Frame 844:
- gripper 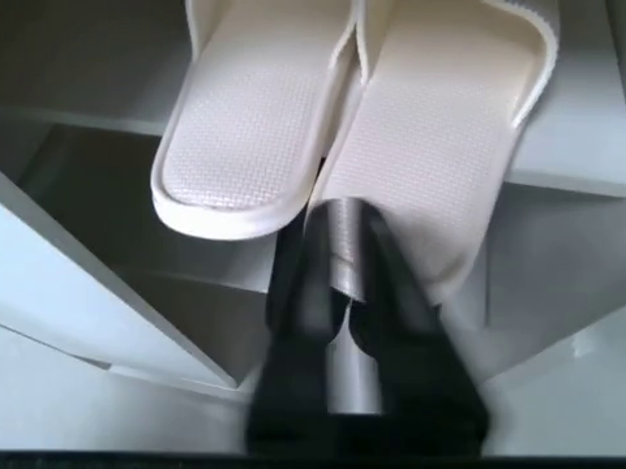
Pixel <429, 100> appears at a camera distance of 0.18 meters.
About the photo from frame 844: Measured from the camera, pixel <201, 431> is 0.64 meters away.
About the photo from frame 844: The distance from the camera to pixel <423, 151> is 0.17 meters.
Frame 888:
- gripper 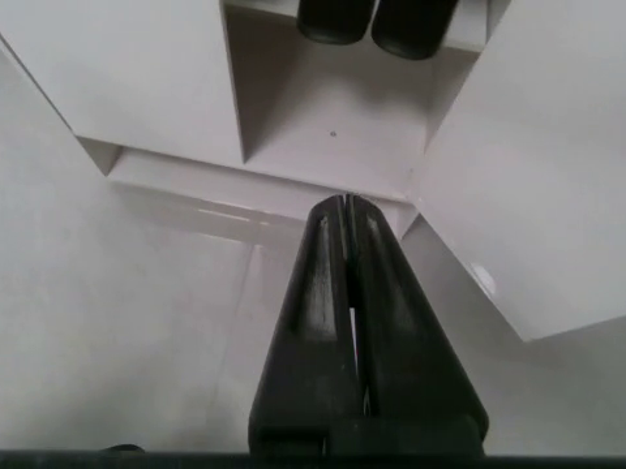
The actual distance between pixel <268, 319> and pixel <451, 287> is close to 0.31 meters.
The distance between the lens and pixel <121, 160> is 0.77 meters.
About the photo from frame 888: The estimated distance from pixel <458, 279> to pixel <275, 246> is 0.31 meters.
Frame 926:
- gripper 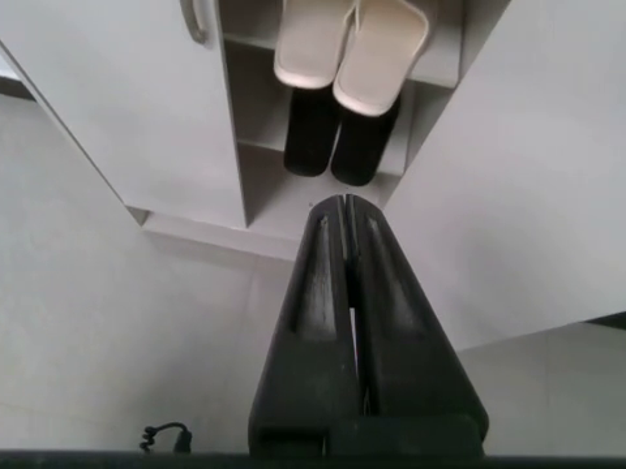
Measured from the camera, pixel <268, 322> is 0.94 meters away.
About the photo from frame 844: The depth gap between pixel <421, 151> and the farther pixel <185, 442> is 0.46 meters.
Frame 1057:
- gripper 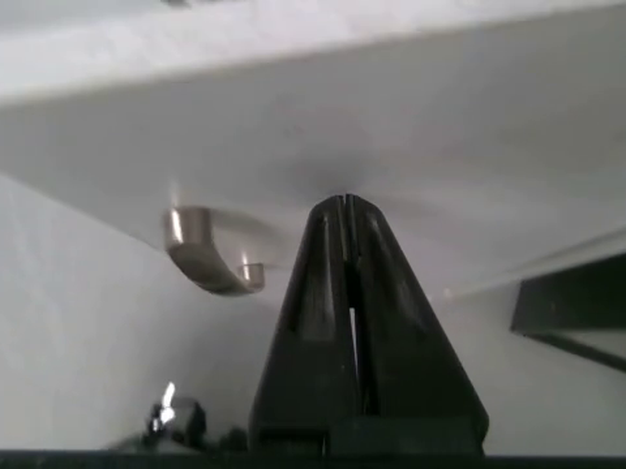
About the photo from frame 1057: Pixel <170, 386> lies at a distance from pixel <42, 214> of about 0.44 meters.
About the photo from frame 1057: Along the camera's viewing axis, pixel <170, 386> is 0.79 meters out.
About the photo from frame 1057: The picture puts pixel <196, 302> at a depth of 0.82 meters.
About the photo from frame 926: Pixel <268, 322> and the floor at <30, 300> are 0.51 meters apart.
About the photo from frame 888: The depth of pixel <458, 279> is 0.72 meters.
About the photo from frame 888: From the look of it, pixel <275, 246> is 0.71 meters from the camera.
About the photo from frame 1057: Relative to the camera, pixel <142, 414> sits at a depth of 0.79 meters.
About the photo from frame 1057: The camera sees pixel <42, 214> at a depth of 0.86 meters.
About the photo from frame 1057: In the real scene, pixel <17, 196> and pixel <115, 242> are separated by 0.24 meters, point to point.
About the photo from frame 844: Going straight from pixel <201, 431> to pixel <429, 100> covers 0.62 meters.
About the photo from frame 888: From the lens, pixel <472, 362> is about 0.67 meters away.
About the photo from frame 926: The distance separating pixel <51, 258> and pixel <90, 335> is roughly 0.20 meters.
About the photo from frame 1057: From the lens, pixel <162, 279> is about 0.83 meters away.
